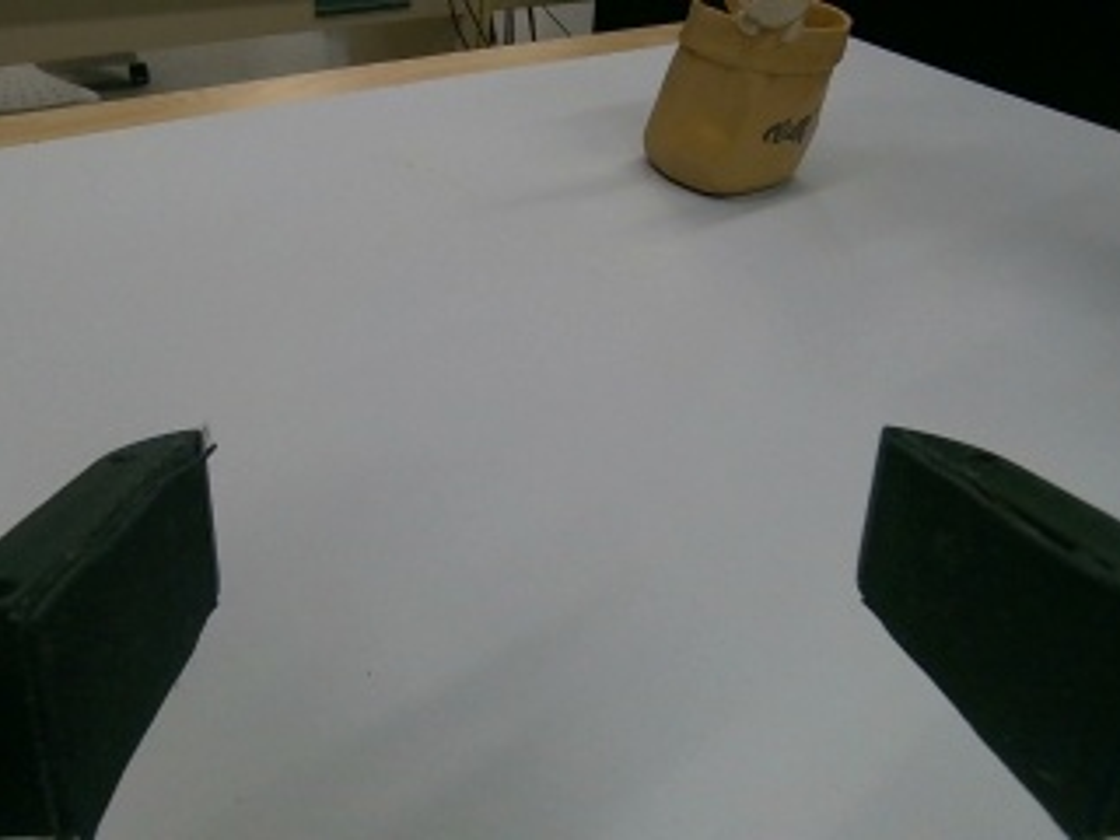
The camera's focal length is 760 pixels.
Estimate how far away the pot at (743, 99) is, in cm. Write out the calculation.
True size ≈ 7.6 cm
Opposite edges: (671, 65), (819, 118)
Size in the image = √((819 - 671)² + (118 - 65)²) = 157 px
Distance from the camera = focal length × true size / size in the image = 760 × 7.6 / 157 = 36.8 cm
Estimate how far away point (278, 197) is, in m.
0.34
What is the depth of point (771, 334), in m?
0.29
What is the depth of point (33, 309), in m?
0.27
